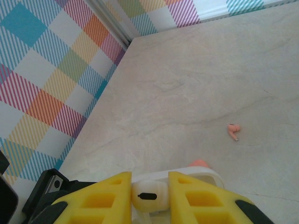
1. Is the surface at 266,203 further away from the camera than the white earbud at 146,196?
Yes
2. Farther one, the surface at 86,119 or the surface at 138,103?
The surface at 86,119
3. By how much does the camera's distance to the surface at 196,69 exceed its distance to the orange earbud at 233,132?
~140 mm
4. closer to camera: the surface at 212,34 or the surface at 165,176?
The surface at 165,176
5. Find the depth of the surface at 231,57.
~441 mm
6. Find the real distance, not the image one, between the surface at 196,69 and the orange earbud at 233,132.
~208 mm
